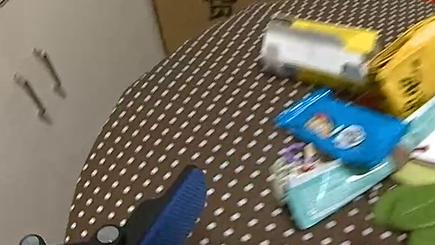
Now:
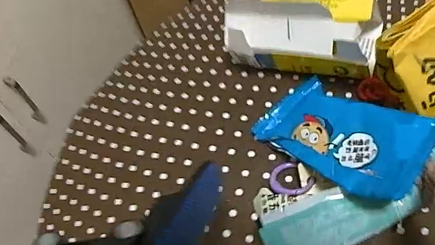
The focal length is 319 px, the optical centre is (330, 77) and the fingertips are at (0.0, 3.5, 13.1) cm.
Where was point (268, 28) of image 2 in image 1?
[295, 49]
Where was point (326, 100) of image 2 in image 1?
[333, 103]
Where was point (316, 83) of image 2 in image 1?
[327, 91]
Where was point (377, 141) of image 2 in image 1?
[366, 130]
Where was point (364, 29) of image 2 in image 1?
[365, 59]
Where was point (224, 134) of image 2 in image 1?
[251, 122]
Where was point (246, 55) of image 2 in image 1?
[276, 66]
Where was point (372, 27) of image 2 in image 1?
[370, 57]
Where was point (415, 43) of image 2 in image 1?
[396, 68]
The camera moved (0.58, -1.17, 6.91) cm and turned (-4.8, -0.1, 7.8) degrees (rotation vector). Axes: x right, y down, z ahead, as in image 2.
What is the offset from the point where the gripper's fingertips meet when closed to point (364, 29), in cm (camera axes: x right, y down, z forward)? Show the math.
Same point in image 1: (365, 59)
Lens distortion: small
Corrected for the turn = (365, 59) rotated by (4.8, 0.1, -7.8) degrees = (361, 27)
Shift in x = 361 - 364 = -3 px, too small to triangulate
Depth by eye ≈ 17.8 cm
Right of the camera = (x - centre x) × depth / focal length = (364 - 330) × 17.8 / 319 = 1.9 cm
Down from the camera = (y - centre y) × depth / focal length = (29 - 77) × 17.8 / 319 = -2.7 cm
From the fingertips = (right, down, depth) - fingertips = (1.9, -2.7, 17.8) - (0.0, 3.5, 13.1) = (1.9, -6.2, 4.7) cm
Is that point where the fingertips would close? no
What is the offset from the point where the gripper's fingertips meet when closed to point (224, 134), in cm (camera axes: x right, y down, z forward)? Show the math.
Same point in image 1: (251, 122)
Lens distortion: too large to triangulate
Depth by eye ≈ 17.9 cm
Right of the camera ≈ -6.3 cm
Down from the camera ≈ 3.4 cm
From the fingertips = (right, down, depth) - fingertips = (-6.3, 3.4, 17.9) - (0.0, 3.5, 13.1) = (-6.3, -0.1, 4.8) cm
Is that point where the fingertips would close? no
